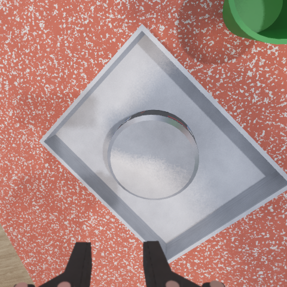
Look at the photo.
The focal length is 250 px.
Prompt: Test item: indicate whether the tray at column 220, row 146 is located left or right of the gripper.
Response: Right, judging by the image.

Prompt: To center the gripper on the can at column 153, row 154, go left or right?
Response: Right for the can at column 153, row 154.

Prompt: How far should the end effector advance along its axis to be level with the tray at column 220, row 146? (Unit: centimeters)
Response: Close to 14.2 centimeters.

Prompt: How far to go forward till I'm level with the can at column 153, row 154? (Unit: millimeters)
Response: I'd say 121 millimeters.

